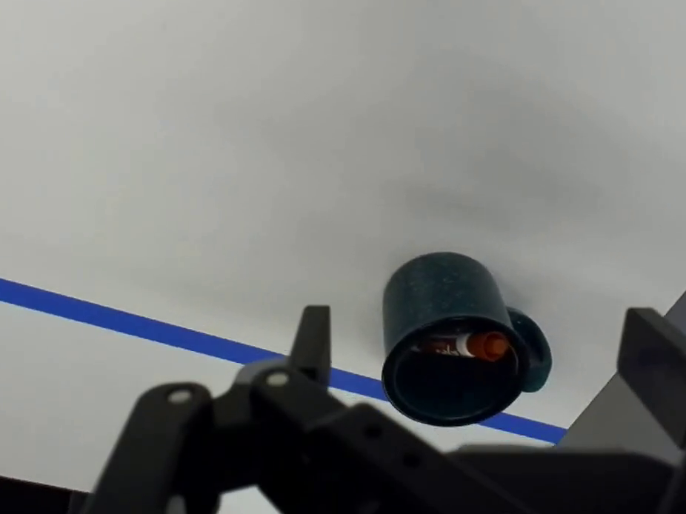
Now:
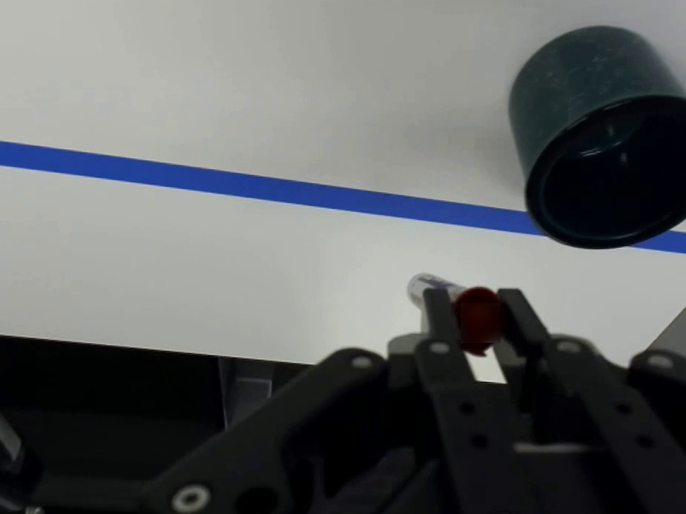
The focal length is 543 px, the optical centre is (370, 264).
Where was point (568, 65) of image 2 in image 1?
[426, 279]
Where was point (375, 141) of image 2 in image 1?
[272, 305]
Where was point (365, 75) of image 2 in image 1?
[272, 254]
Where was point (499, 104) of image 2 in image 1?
[377, 294]
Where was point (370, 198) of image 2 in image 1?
[260, 351]
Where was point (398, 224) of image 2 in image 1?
hidden
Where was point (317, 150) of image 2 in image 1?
[220, 304]
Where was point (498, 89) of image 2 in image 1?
[376, 283]
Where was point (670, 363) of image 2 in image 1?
on the gripper
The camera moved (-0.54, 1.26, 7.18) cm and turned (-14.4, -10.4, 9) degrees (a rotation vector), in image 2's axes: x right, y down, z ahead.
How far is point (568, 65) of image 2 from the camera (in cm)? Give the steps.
Same point in image 1: (426, 279)
Lens distortion: small
With the camera's turn undone = (426, 279) rotated by (14.4, 10.4, -9) degrees = (522, 121)
Disparity in y = 121 − 65 = 56 px
Pixels from centre = 121 − 264 = -143 px
Depth = (focal length × move down − pixels from centre × move ahead) / disparity = (543 × 1.26 − (-143) × 7.18) / 56 = (684.18 − (-1026.74)) / 56 = 1710.92 / 56 = 30.6 cm
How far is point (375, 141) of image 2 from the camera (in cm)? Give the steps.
Same point in image 1: (272, 305)
Lens distortion: small
With the camera's turn undone = (272, 305) rotated by (14.4, 10.4, -9) degrees = (368, 175)
Disparity in y = 175 − 141 = 34 px
Pixels from centre = 175 − 264 = -89 px
Depth = (focal length × move down − pixels from centre × move ahead) / disparity = (543 × 1.26 − (-89) × 7.18) / 34 = (684.18 − (-639.02)) / 34 = 1323.2 / 34 = 38.9 cm
